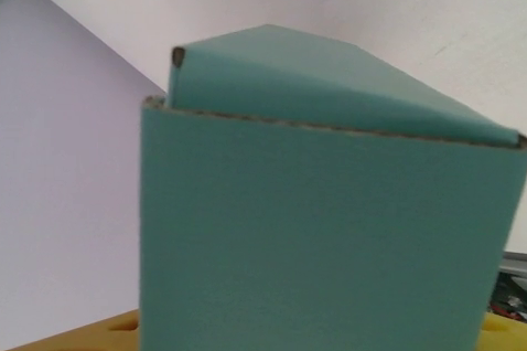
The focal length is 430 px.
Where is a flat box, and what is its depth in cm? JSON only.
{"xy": [322, 264], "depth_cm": 5.6}
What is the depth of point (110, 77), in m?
0.724
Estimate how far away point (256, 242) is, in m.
0.055
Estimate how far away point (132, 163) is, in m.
0.724
